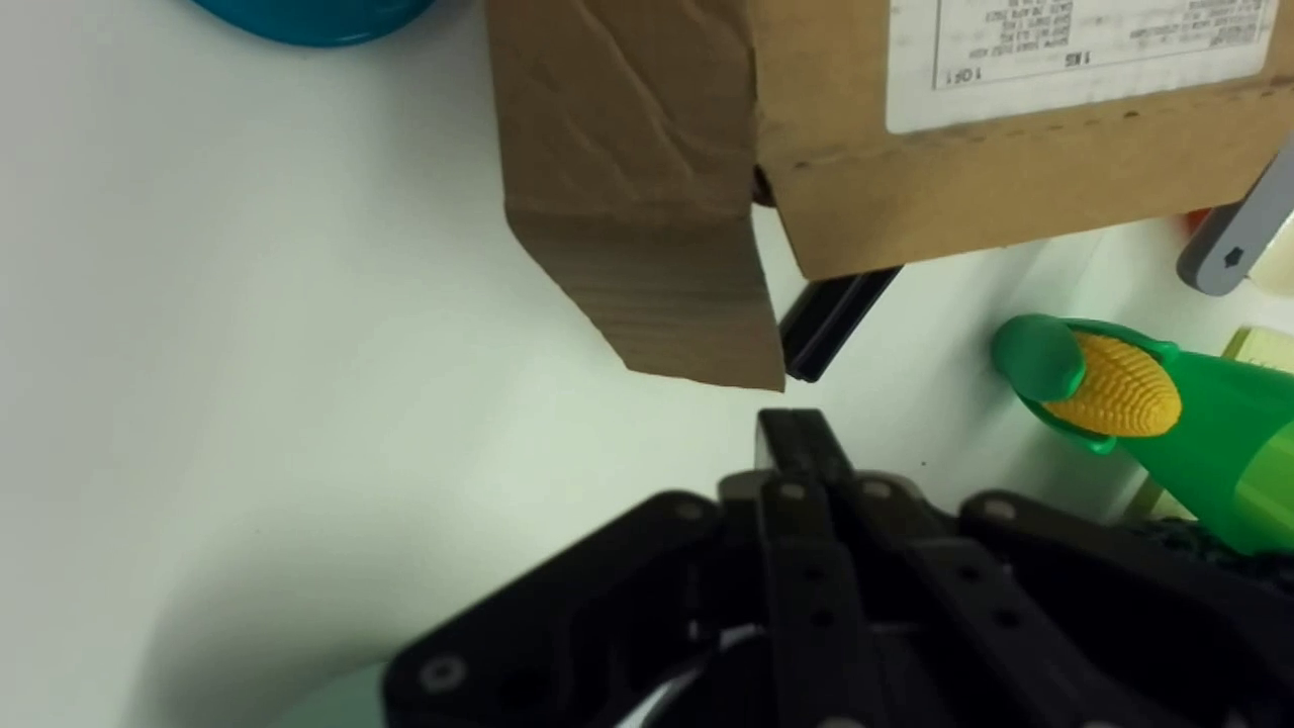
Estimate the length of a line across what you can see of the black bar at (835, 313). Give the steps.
Physical span ≈ 2.6 cm
Opposite edges: (804, 290), (855, 328)
Span in pixels = √((855 - 804)² + (328 - 290)²) = 64 px
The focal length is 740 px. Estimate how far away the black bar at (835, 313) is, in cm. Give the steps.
Depth = focal length × physical span / span in pixels = 740 × 2.6 / 64 = 30.1 cm
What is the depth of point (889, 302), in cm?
31.9
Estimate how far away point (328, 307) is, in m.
0.265
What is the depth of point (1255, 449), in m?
0.289
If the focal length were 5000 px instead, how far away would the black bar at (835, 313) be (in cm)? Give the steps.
Depth = focal length × physical span / span in pixels = 5000 × 2.6 / 64 = 203.1 cm
